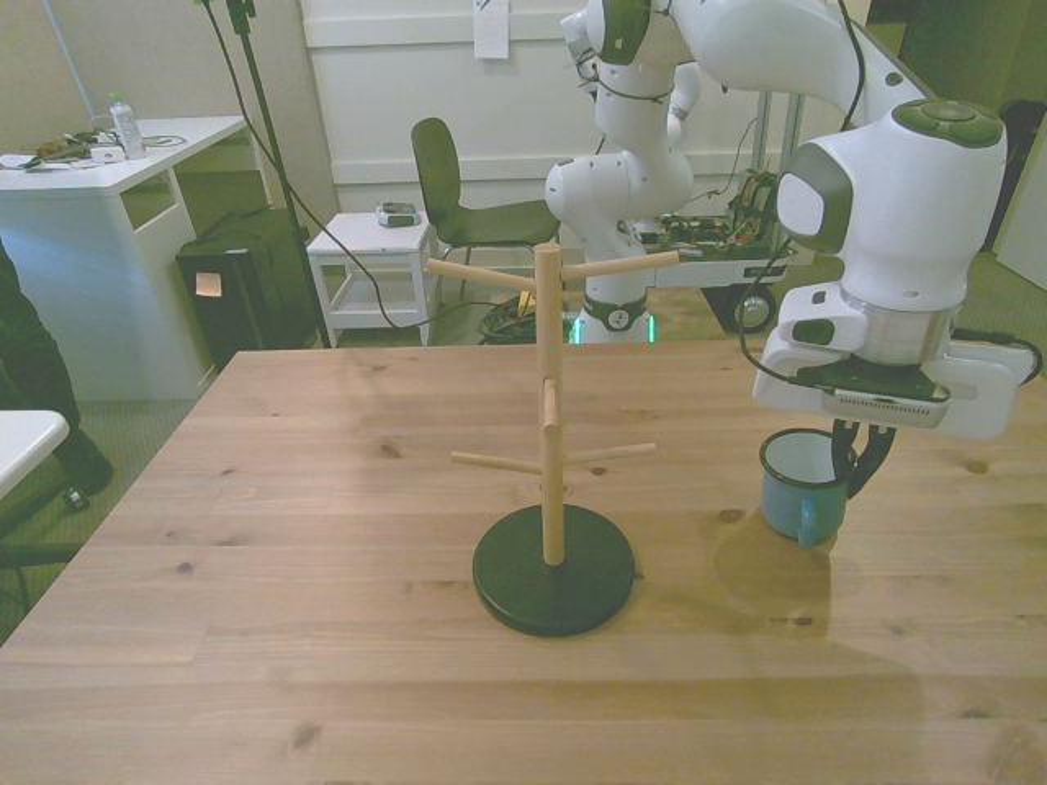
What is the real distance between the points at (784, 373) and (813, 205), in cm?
14.4
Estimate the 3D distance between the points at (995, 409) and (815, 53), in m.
0.36
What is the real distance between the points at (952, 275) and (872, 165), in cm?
9.7
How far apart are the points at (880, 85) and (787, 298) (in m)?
0.22
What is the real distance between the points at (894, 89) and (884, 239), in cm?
21.2
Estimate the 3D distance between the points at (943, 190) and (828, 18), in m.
0.28
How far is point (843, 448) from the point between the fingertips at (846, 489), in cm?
5.9
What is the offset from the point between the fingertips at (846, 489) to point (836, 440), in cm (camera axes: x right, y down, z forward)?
-2.8, -5.1, -3.7
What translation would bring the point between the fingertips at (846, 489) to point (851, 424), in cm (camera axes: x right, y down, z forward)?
-2.2, -6.6, -5.1
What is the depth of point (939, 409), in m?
0.52
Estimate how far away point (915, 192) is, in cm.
42.7
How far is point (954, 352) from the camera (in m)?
0.50
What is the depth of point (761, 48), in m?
0.60
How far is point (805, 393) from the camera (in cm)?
56.2
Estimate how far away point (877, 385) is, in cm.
53.2
